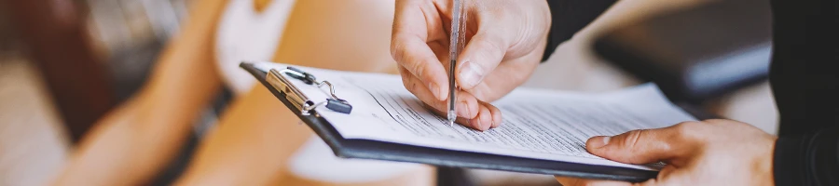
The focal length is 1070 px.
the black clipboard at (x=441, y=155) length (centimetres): 29.1
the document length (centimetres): 34.6
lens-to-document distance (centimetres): 84.9
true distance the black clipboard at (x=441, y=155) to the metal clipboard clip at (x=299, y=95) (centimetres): 11.8
